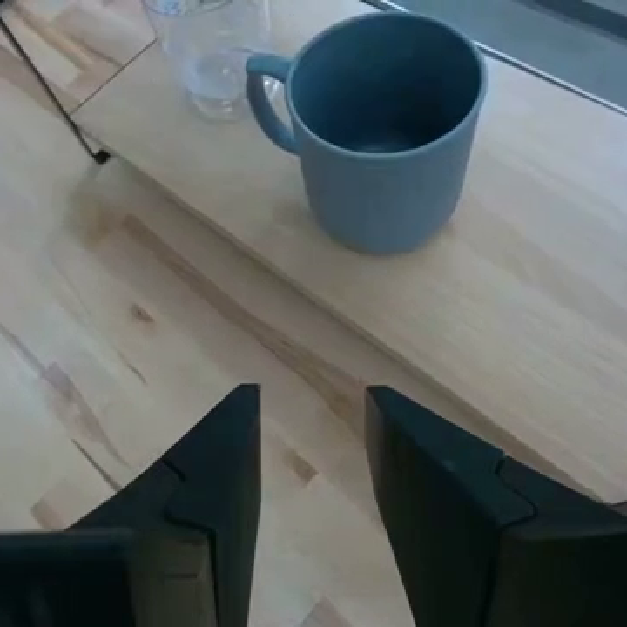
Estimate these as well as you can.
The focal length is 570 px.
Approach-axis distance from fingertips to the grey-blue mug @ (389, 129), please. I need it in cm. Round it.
24 centimeters
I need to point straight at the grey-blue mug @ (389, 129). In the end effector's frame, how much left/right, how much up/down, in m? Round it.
right by 0.05 meters; up by 0.04 meters
